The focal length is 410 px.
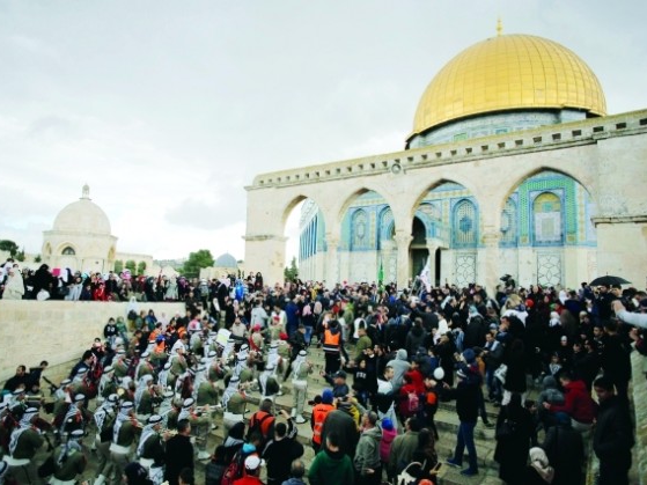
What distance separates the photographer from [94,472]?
21.7ft

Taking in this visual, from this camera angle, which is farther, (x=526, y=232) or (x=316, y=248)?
(x=316, y=248)

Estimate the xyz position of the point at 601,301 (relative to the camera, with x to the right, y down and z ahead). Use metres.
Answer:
(5.19, 1.10, 7.82)

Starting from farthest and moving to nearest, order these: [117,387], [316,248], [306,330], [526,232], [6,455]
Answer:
[316,248] > [526,232] > [306,330] > [117,387] > [6,455]

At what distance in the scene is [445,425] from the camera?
19.9ft

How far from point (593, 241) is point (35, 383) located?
19838 millimetres

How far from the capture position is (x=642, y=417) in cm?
381

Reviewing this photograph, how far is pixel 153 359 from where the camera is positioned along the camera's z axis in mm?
8934

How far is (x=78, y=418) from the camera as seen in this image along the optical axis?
6.09 m

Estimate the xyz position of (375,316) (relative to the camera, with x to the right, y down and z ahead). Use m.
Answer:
(1.10, 1.57, 8.76)

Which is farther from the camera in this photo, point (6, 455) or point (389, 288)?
point (389, 288)

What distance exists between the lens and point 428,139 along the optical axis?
23.3m

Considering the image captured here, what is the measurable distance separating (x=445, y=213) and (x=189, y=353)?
586 inches

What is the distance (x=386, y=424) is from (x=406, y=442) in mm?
623

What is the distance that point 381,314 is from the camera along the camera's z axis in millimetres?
8712

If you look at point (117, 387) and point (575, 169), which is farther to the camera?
point (575, 169)

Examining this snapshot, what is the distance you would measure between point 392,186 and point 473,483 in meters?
11.1

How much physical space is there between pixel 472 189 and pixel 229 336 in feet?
28.5

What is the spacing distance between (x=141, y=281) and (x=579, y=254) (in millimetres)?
17562

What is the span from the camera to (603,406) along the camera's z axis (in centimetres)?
377

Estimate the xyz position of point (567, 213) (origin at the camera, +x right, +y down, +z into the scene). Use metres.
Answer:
(10.53, -1.25, 18.03)

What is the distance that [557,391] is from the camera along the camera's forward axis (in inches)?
177

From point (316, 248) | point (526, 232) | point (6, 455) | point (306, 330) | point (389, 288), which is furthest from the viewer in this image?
point (316, 248)
